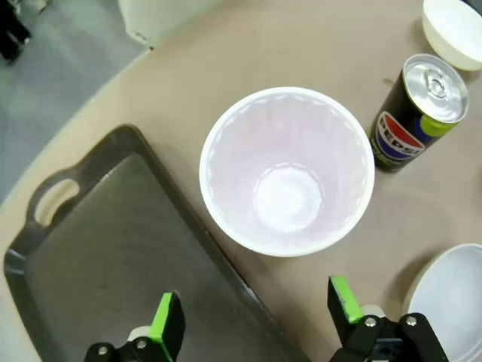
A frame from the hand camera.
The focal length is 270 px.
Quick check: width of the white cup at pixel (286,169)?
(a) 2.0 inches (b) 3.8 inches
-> (b)
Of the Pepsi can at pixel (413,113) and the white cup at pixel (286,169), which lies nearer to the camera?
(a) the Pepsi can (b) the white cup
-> (a)
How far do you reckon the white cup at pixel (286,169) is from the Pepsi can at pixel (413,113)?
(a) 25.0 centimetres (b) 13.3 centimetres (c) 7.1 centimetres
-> (b)
